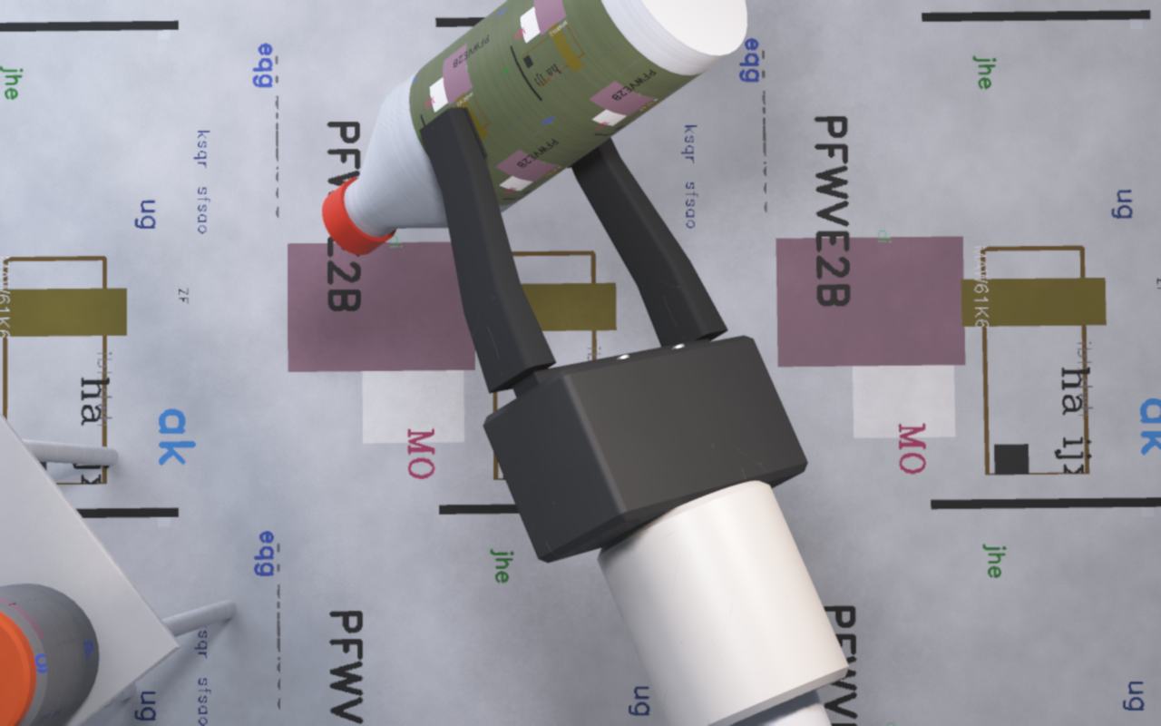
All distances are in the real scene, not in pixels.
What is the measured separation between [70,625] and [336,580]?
29.8 centimetres

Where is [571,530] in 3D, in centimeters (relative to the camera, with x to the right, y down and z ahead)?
(-0.3, 6.1, 84.5)

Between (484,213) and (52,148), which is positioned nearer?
(484,213)

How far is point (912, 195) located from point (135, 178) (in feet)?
1.420

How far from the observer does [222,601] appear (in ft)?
4.171

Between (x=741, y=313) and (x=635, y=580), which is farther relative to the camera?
(x=741, y=313)

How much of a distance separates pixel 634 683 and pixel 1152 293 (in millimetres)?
359

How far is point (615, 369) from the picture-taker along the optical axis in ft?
2.818

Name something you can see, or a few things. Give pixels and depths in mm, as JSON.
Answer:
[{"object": "bottle", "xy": [529, 100], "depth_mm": 872}]

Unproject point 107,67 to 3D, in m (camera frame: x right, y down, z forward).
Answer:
(-0.264, -0.165, 1.302)

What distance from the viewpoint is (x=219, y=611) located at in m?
1.226

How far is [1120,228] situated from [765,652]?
54.1cm

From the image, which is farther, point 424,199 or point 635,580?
point 424,199

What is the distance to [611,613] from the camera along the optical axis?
1285mm

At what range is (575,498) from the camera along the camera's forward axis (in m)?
0.842

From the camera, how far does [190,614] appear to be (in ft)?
3.768

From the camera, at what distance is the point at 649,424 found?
0.859m

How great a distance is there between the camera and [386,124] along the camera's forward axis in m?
0.920
